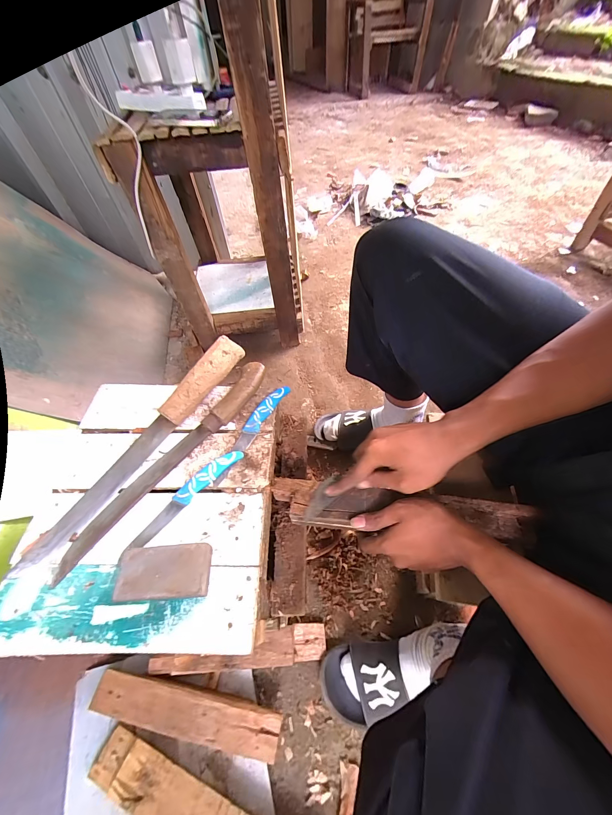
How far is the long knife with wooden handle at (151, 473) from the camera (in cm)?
39.7
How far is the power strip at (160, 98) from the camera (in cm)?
57.7
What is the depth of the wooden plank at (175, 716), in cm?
46.8
